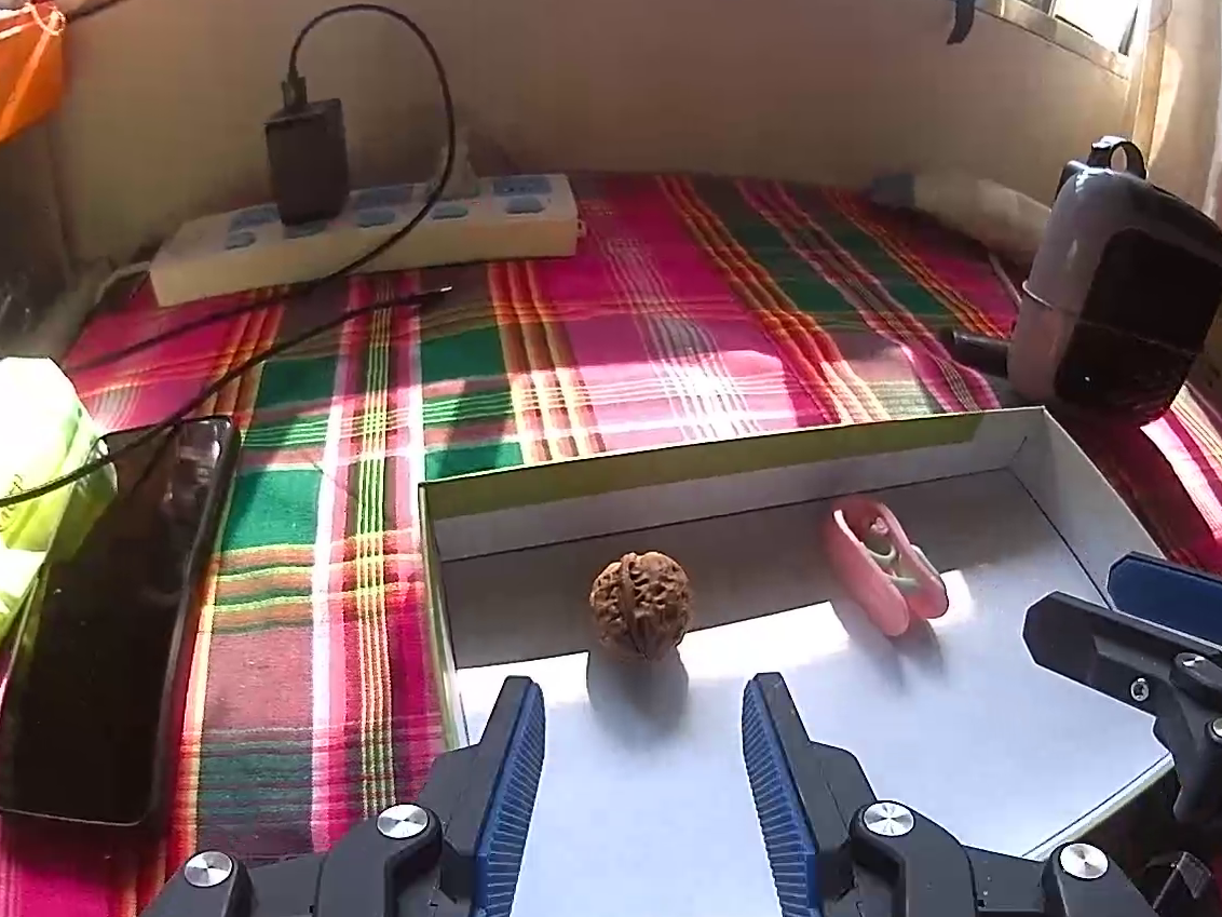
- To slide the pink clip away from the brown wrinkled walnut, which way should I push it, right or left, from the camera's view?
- Right
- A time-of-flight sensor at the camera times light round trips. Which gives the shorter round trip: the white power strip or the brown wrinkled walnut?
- The brown wrinkled walnut
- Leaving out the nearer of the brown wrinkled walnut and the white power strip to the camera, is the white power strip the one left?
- Yes
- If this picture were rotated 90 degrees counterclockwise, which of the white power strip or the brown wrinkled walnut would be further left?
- The white power strip
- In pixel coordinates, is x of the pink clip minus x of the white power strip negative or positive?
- Positive
